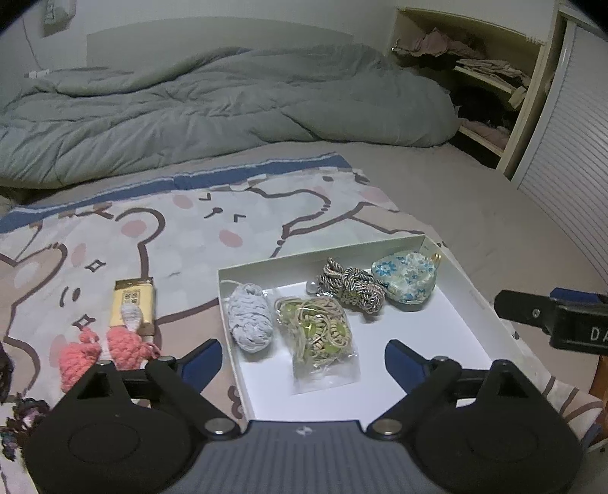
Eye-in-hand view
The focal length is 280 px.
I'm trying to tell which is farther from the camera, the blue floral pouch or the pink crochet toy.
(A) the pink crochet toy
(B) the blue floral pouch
(B) the blue floral pouch

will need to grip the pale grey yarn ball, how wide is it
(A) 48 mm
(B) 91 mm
(A) 48 mm

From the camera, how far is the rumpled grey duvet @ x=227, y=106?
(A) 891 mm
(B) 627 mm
(B) 627 mm

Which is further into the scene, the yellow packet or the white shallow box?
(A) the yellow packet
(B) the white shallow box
(B) the white shallow box

